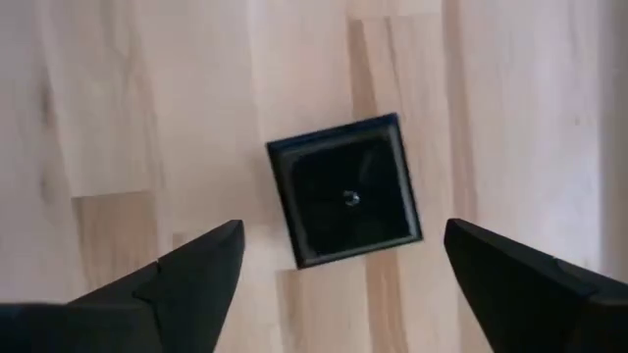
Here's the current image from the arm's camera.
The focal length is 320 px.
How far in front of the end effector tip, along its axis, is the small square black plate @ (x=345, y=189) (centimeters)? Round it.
4 cm.
